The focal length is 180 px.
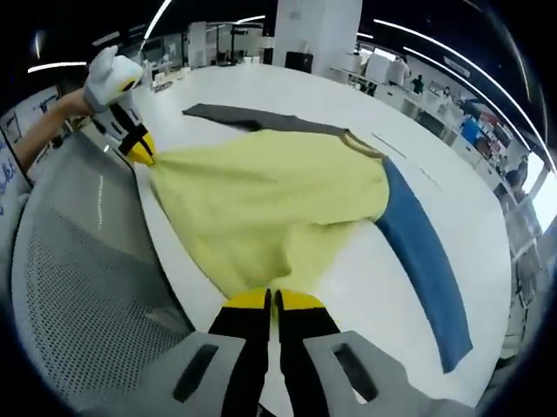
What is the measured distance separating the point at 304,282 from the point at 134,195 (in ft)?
0.994

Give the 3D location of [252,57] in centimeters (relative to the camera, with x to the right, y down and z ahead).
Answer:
(-19.6, -132.8, 120.2)

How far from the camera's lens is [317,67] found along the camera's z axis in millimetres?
2137

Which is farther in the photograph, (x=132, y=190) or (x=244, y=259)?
(x=132, y=190)

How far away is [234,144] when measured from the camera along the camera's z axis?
1.096 ft

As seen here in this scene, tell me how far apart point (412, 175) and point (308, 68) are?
8.925ft

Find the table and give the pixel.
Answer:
(487, 200)

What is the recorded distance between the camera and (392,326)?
152 mm

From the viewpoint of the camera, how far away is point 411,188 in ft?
1.033

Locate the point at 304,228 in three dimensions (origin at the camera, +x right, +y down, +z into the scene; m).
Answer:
(0.035, 0.023, 0.221)

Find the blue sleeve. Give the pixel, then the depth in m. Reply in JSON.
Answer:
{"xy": [426, 261], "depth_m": 0.203}

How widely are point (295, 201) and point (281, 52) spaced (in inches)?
135.50

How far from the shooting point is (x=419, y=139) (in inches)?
20.97

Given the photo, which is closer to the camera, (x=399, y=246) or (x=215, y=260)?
(x=215, y=260)

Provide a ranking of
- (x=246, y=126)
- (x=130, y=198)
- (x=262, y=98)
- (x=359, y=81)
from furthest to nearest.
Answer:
(x=359, y=81)
(x=262, y=98)
(x=246, y=126)
(x=130, y=198)

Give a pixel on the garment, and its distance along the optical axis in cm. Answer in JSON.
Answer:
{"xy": [261, 204], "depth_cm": 24.2}

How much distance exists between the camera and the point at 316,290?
183mm

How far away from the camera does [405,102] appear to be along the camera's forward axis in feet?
5.110

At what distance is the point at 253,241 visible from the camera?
207mm

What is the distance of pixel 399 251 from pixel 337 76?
3.176m
